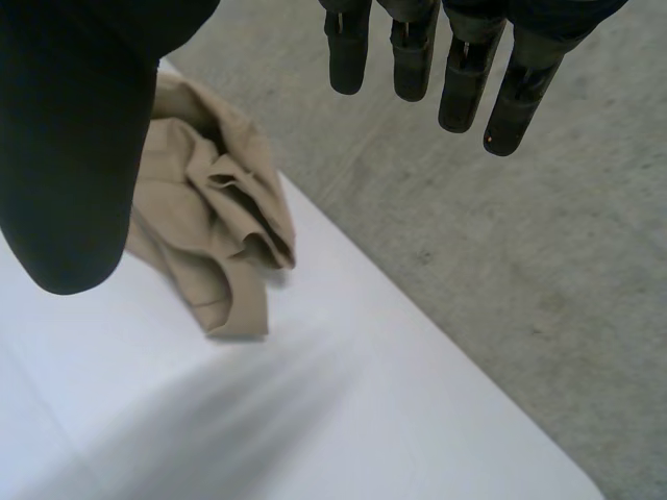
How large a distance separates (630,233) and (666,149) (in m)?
0.114

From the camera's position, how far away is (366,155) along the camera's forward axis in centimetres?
70.9

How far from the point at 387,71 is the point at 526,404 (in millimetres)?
580

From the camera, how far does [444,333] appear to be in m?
0.685

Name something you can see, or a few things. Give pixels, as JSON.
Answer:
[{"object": "shorts", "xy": [214, 223]}]

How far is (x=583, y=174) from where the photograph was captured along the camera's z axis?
0.567 metres

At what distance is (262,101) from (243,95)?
0.157ft

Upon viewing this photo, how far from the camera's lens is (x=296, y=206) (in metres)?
0.709

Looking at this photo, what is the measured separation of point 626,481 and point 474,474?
0.983 feet

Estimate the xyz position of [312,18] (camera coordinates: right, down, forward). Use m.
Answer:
(-0.031, -0.403, 0.719)

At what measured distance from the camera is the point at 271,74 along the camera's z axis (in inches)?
30.45

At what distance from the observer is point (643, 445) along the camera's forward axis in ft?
1.905

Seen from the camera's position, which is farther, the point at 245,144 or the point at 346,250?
the point at 346,250

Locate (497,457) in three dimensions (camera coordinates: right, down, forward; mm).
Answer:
(215, 271, 521)

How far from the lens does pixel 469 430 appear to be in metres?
0.534

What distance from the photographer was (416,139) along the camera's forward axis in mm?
666
